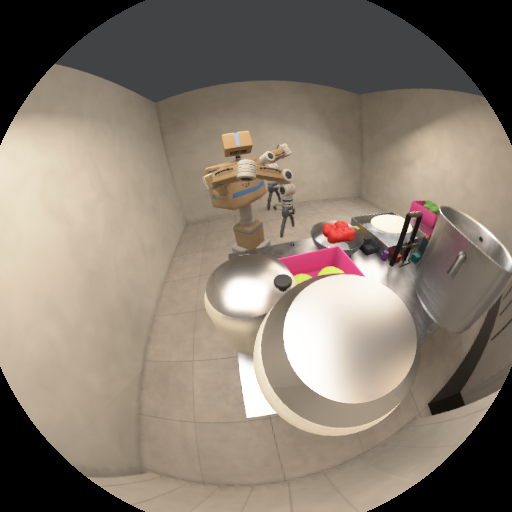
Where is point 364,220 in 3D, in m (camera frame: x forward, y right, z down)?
(1.154, 0.886, -0.290)

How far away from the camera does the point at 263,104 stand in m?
2.448

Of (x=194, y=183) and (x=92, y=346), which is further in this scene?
(x=194, y=183)

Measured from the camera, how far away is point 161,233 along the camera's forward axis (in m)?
2.410

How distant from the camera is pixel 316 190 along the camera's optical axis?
149.89 inches

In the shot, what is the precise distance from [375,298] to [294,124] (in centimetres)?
389.9

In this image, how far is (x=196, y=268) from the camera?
236.0 cm

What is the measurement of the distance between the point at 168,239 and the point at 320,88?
15.098 feet

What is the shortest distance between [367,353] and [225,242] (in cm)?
274.8

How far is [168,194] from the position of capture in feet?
9.368

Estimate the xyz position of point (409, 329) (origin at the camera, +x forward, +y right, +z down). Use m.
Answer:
(0.193, 0.279, 0.134)

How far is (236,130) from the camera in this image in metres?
2.739

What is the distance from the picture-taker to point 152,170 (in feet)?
7.178

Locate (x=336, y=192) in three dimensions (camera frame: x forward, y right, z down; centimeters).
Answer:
(390.1, 214.1, -168.9)

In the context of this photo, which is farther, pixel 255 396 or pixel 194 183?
pixel 194 183

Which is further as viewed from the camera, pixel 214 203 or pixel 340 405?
pixel 214 203

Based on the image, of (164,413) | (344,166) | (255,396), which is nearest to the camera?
(255,396)

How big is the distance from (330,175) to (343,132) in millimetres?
1228

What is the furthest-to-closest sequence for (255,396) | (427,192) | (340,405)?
(427,192)
(255,396)
(340,405)

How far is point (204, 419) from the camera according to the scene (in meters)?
0.831

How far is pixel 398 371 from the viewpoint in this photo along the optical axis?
0.147m

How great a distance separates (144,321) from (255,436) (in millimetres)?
1589

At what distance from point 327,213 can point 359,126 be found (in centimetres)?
270.2
